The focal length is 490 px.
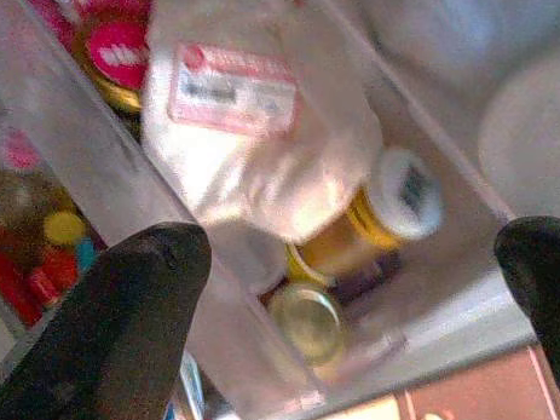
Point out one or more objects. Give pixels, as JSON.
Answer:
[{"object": "clear door bin", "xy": [335, 219]}]

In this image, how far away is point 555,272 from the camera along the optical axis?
7.9 cm

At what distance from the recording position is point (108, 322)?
0.066 metres

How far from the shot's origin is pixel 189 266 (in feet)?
0.310

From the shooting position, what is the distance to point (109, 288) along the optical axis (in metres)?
0.072

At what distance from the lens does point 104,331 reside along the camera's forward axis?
6.5cm

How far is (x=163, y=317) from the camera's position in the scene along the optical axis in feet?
0.264

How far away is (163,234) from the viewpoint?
0.293 ft
